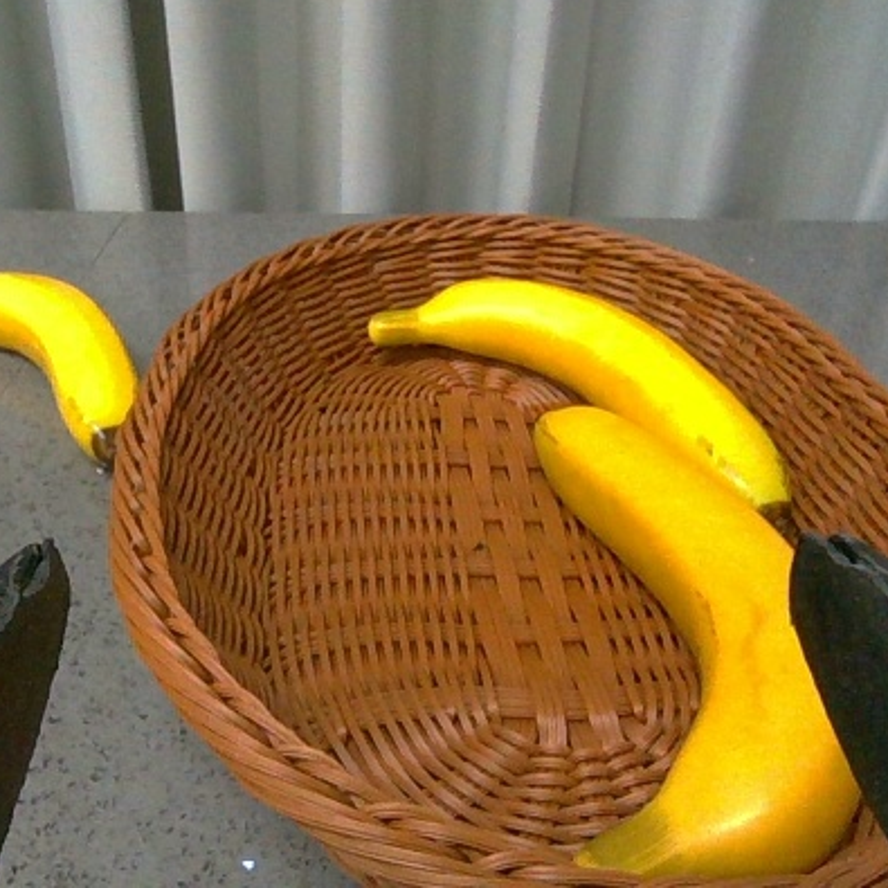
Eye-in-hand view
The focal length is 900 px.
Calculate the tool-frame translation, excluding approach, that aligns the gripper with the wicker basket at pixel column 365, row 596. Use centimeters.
Right 0.3 centimeters, down 14.8 centimeters
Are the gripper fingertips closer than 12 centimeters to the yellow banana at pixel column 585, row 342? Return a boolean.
False
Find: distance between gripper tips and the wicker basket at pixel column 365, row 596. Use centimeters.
20.6 centimeters
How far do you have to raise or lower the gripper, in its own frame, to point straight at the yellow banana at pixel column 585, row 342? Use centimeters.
Down 11.5 centimeters
